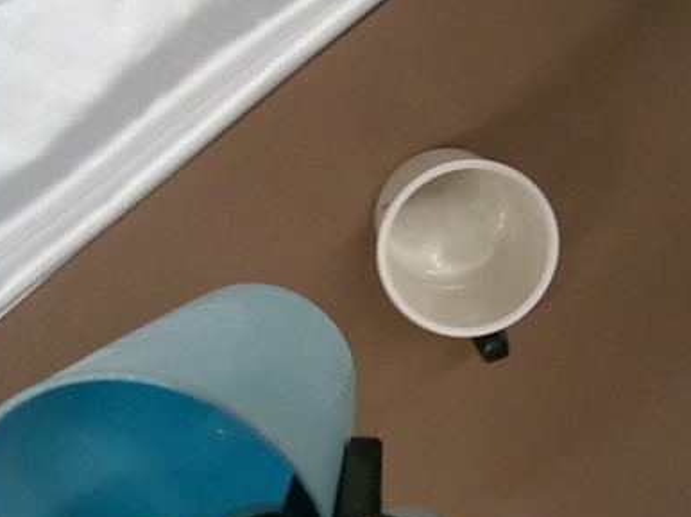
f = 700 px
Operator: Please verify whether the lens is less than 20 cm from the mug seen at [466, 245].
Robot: No
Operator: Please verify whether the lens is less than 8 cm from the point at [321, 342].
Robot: No
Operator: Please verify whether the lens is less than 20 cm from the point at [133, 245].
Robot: No
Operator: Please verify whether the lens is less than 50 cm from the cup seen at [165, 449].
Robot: Yes
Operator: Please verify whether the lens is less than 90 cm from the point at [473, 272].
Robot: Yes
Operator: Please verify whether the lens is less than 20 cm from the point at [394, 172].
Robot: No
